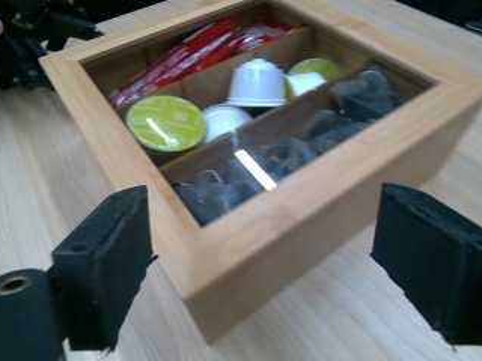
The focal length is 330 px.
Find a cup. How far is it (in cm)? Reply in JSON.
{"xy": [256, 87], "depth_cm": 24.5}
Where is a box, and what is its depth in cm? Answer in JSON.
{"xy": [231, 259], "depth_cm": 14.2}
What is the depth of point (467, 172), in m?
0.272
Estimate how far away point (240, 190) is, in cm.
19.1
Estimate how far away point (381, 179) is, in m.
0.190
